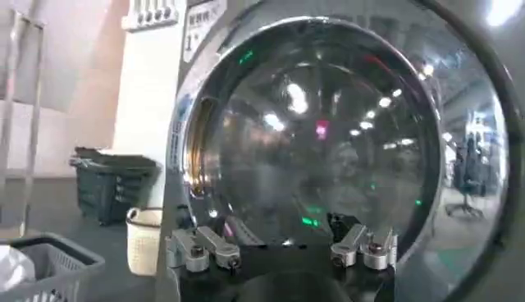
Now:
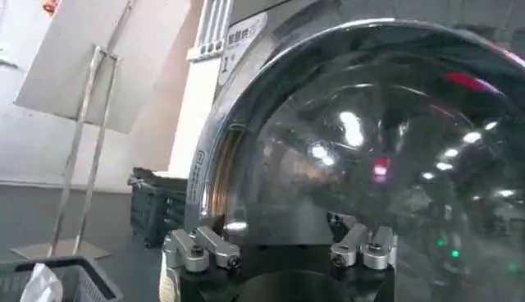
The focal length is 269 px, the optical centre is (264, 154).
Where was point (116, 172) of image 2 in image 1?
[48, 155]
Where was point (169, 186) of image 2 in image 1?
[118, 164]
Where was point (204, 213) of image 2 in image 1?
[184, 173]
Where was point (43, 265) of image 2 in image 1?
[8, 246]
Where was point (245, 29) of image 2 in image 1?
[206, 12]
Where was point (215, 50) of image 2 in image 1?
[154, 20]
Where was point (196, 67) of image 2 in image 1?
[134, 37]
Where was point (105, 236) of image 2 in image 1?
[52, 221]
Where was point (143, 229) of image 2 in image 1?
[96, 209]
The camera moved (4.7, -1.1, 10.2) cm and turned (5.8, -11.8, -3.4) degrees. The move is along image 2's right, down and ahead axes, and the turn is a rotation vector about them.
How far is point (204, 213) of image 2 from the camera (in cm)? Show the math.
In image 1: (184, 173)
Lens distortion: small
Without the rotation = (184, 173) rotated by (-5.8, 11.8, 3.4) degrees = (239, 196)
Shift in x = 239 - 204 = 35 px
Pixels from centre = 239 - 264 = -25 px
Depth = (focal length * move right - pixels from centre * move ahead) / shift = (269 * 4.7 - (-25) * 10.2) / 35 = (1264.3 - (-255)) / 35 = 1519.3 / 35 = 43.4 cm
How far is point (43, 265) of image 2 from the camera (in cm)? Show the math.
In image 1: (8, 246)
Lens distortion: small
Without the rotation = (8, 246) rotated by (-5.8, 11.8, 3.4) degrees = (86, 248)
Shift in x = 86 - 43 = 43 px
Pixels from centre = 86 - 264 = -178 px
Depth = (focal length * move right - pixels from centre * move ahead) / shift = (269 * 4.7 - (-178) * 10.2) / 43 = (1264.3 - (-1815.6)) / 43 = 3079.9 / 43 = 71.6 cm
